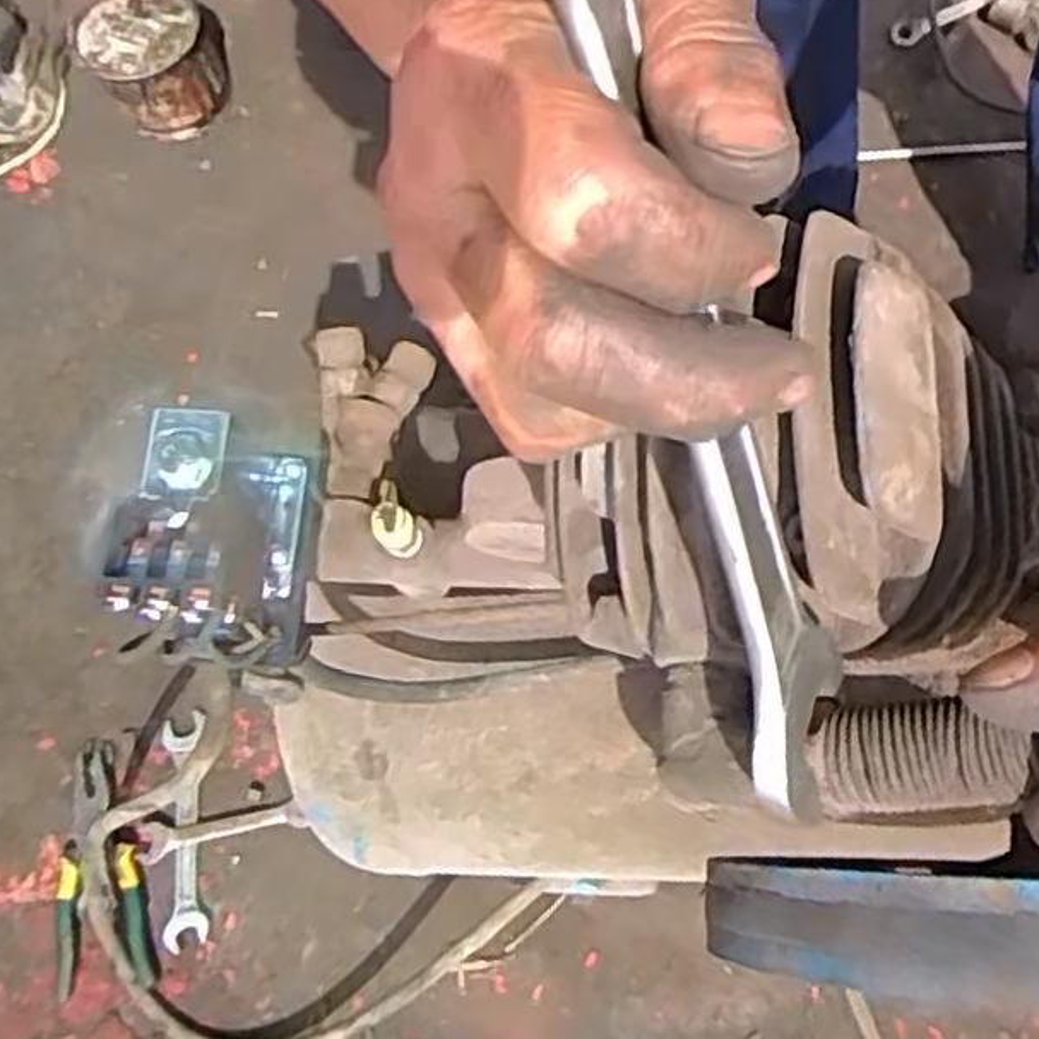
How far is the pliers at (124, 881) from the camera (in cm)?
96.2
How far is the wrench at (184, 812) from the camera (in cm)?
96.9
